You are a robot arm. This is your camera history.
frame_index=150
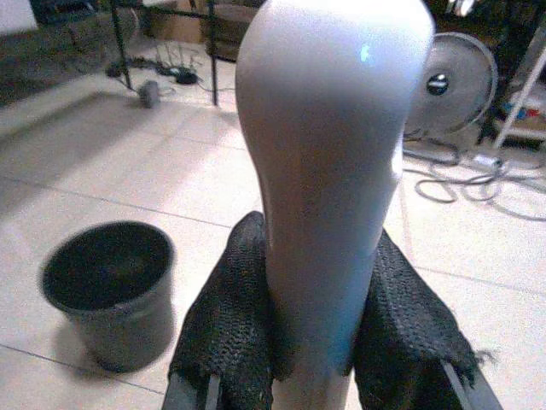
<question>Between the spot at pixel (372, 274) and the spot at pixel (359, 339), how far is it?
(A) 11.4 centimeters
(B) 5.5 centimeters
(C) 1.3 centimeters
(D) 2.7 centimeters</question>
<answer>(C) 1.3 centimeters</answer>
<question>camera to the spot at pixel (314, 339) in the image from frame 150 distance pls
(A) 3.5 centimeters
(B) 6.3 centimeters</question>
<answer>(B) 6.3 centimeters</answer>
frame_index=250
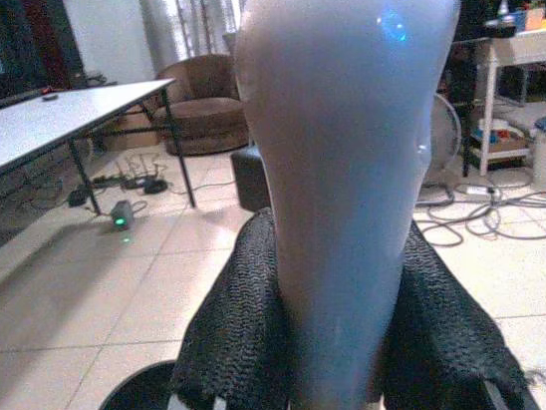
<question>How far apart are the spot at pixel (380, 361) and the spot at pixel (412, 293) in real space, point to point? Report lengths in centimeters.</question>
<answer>1.3 centimeters</answer>
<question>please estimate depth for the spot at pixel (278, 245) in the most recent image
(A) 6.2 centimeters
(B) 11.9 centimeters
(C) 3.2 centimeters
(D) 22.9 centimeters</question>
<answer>(A) 6.2 centimeters</answer>
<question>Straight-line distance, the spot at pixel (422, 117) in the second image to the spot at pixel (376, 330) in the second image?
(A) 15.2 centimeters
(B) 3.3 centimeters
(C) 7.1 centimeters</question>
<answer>(B) 3.3 centimeters</answer>
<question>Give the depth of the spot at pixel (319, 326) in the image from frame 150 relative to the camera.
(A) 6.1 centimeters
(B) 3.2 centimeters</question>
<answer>(A) 6.1 centimeters</answer>
